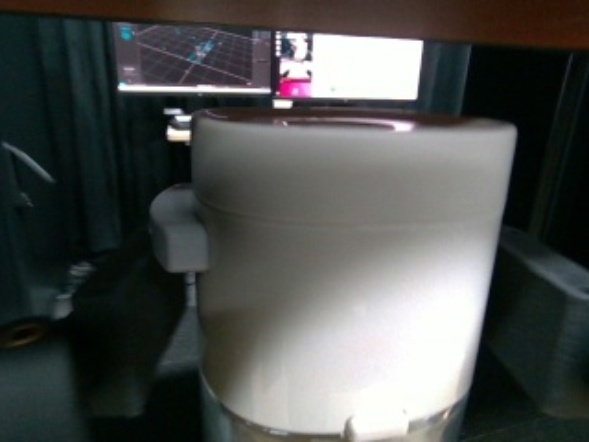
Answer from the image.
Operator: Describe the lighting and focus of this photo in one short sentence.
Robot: The photo is dim and soft-focused, with overexposed screens in the background.
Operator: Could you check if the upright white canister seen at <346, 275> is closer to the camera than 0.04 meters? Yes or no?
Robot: no
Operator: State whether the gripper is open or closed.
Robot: Open
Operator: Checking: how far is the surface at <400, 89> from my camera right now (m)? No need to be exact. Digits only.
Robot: 1.5
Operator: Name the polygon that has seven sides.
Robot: Heptagon
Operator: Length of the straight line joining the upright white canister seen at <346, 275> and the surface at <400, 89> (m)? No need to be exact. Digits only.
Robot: 1.5
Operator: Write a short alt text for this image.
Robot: White cylindrical container in front of lit screens
